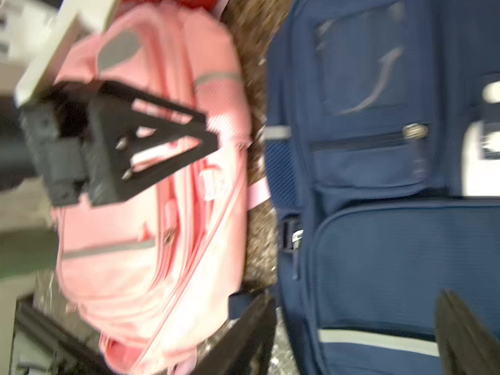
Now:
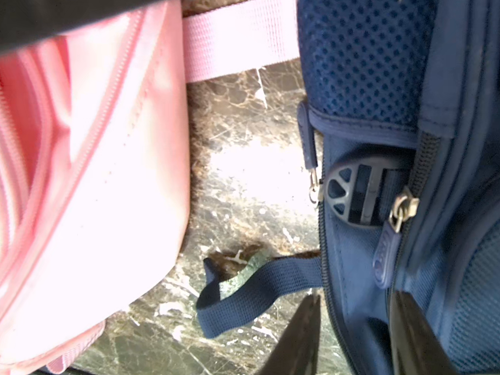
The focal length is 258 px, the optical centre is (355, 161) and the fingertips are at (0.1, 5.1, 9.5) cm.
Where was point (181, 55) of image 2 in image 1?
[245, 199]
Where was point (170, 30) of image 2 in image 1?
[242, 190]
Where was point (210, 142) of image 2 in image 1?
[254, 235]
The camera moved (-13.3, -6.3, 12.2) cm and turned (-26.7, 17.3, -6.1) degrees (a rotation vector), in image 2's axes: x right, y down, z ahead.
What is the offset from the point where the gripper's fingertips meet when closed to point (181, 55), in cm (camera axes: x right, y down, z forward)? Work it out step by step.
Same point in image 1: (245, 199)
Lens distortion: small
With the camera's turn undone = (245, 199) rotated by (26.7, -17.3, 6.1) degrees = (126, 49)
Disparity in x = 126 - 181 = -55 px
Pixels from centre = 126 - 355 = -229 px
Depth = (focal length * move right - pixels from centre * move ahead) / disparity = (258 * (-13.3) - (-229) * 12.2) / (-55) = (-3431.4 - (-2793.8)) / (-55) = -637.6 / (-55) = 11.6 cm
Right of the camera ≈ -7.9 cm
Down from the camera ≈ -4.5 cm
From the fingertips = (right, down, depth) - fingertips = (-7.9, -4.5, 11.6) - (0.1, 5.1, 9.5) = (-8.0, -9.6, 2.1) cm
Between the fingers? no
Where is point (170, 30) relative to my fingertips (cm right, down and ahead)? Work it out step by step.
Same point in image 1: (242, 190)
Lens distortion: small
With the camera's turn undone = (242, 190) rotated by (26.7, -17.3, 6.1) degrees = (119, 35)
Disparity in x = 119 - 170 = -51 px
Pixels from centre = 119 - 355 = -236 px
Depth = (focal length * move right - pixels from centre * move ahead) / disparity = (258 * (-13.3) - (-236) * 12.2) / (-51) = (-3431.4 - (-2879.2)) / (-51) = -552.2 / (-51) = 10.8 cm
Right of the camera ≈ -7.8 cm
Down from the camera ≈ -5.2 cm
From the fingertips = (right, down, depth) - fingertips = (-7.8, -5.2, 10.8) - (0.1, 5.1, 9.5) = (-7.9, -10.3, 1.3) cm
Between the fingers? no
